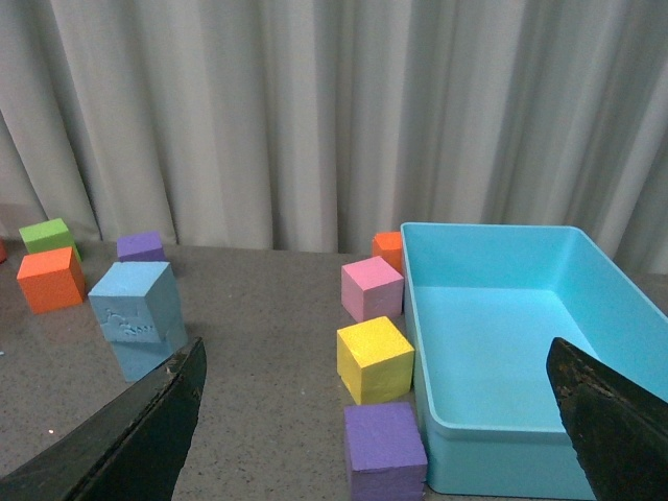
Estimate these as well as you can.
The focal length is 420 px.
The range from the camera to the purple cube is 12.7 in.
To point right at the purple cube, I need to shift 1.2 in right and 8.7 in down.
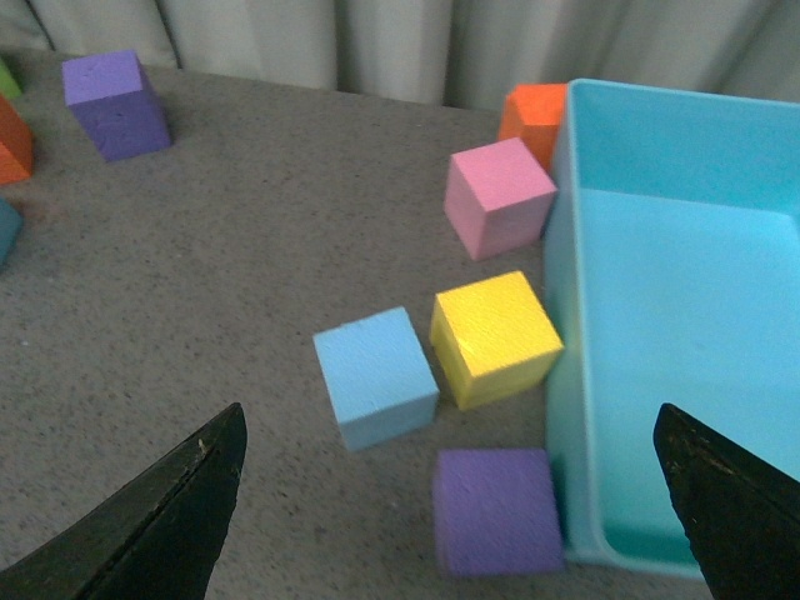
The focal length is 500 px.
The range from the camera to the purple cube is 9.8 in.
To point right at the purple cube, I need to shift 1.6 in right and 5.6 in down.
